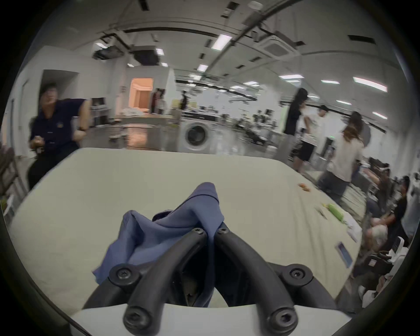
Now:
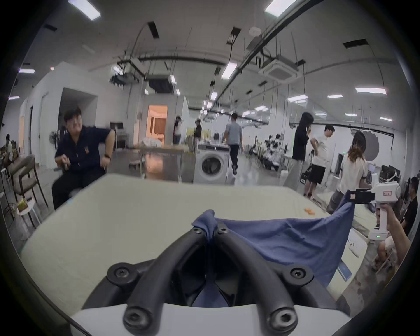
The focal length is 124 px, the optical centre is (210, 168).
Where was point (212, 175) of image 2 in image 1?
[197, 145]
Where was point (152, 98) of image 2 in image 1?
[136, 70]
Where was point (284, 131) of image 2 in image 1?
[273, 108]
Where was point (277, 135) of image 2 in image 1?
[267, 110]
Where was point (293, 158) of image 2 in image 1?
[283, 133]
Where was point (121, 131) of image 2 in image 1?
[102, 106]
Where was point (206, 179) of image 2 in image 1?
[190, 150]
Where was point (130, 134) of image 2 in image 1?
[111, 109]
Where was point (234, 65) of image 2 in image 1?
[228, 37]
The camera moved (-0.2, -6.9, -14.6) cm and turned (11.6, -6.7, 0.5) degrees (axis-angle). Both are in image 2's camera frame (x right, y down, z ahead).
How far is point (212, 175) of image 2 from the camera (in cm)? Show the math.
Match in image 1: (197, 145)
Lens distortion: small
Without the rotation = (197, 145) rotated by (-11.6, 6.7, -0.5) degrees = (212, 170)
Shift in y = 170 - 175 = -5 px, too small to triangulate
Depth by eye ≈ 231.7 cm
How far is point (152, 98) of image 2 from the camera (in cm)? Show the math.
Match in image 1: (136, 70)
Lens distortion: too large to triangulate
Depth by eye ≈ 572.2 cm
